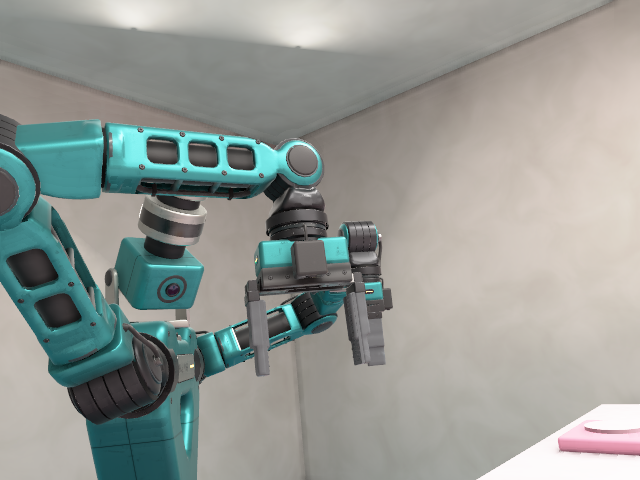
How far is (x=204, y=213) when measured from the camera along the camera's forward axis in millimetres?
855

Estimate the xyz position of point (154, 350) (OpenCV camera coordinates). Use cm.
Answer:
(-20.4, 13.6, 65.0)

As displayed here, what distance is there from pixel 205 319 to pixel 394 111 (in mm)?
2201

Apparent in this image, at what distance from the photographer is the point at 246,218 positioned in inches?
178.71

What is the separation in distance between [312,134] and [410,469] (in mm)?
2879

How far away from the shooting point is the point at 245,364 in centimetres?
421.7

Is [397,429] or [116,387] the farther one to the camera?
[397,429]

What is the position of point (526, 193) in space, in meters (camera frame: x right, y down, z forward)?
(1.358, -0.306, 3.466)

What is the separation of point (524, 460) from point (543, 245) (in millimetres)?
2564

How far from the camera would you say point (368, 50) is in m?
3.521

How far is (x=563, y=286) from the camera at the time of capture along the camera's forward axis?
3267 mm

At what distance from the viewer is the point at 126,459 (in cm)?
74.0

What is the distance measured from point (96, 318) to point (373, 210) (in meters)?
3.765

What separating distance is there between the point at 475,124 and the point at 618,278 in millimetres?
1395

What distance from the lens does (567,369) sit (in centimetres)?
321.0

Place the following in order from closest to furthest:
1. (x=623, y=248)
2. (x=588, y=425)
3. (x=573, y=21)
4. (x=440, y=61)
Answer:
1. (x=588, y=425)
2. (x=623, y=248)
3. (x=573, y=21)
4. (x=440, y=61)

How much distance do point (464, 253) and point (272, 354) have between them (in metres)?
1.827

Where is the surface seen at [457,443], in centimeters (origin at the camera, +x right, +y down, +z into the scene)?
(94.5, 139.9, 362.3)

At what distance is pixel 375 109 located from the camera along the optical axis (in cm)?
433.1

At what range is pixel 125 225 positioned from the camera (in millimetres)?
3652

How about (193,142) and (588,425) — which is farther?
(588,425)

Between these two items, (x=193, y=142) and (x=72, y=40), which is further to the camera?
(x=72, y=40)

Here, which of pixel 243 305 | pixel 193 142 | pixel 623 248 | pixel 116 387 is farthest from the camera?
pixel 243 305
